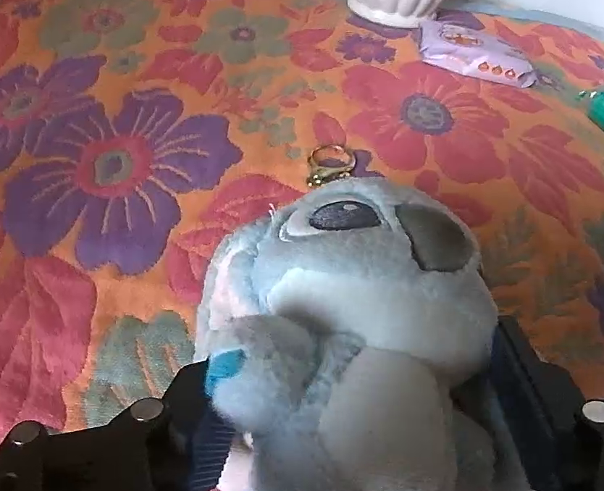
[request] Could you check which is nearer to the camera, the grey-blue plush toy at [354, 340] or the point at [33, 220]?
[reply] grey-blue plush toy at [354, 340]
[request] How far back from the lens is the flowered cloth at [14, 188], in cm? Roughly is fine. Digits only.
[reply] 18
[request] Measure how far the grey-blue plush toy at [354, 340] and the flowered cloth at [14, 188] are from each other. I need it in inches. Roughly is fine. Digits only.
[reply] 7
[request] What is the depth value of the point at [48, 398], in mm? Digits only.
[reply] 123
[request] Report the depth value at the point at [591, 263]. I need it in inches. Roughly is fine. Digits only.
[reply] 7
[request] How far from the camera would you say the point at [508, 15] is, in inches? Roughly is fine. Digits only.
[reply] 13
